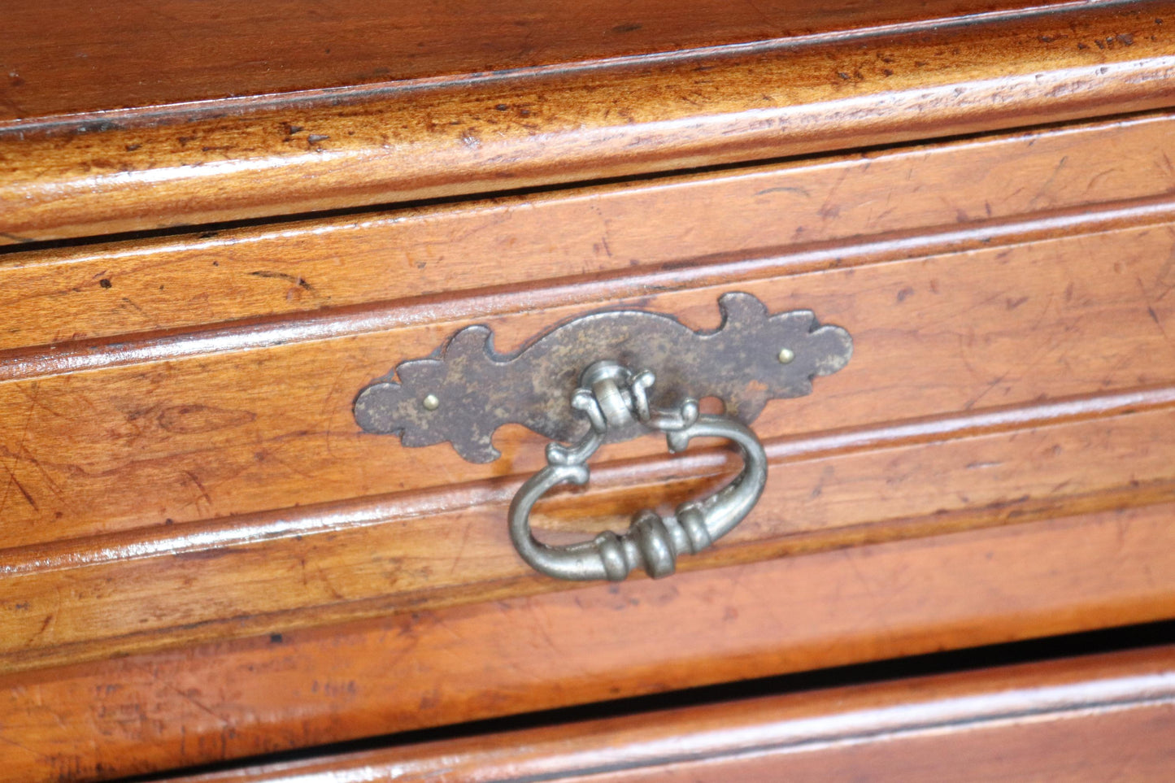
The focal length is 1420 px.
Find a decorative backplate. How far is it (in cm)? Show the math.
Location: (580, 342)
Edges: (355, 409), (849, 339)
Size in the image = √((849 - 355)² + (409 - 339)²) = 499 px
Real size ≈ 9.7 cm
Depth = focal length × real size / size in the image = 1420 × 9.7 / 499 = 27.6 cm
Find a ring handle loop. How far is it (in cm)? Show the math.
Location: (646, 526)
Edges: (516, 545), (760, 443)
Size in the image = √((760 - 516)² + (545 - 443)²) = 264 px
Real size ≈ 5.2 cm
Depth = focal length × real size / size in the image = 1420 × 5.2 / 264 = 28.0 cm
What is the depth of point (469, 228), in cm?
25.6
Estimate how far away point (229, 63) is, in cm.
26.2
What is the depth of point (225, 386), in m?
0.27
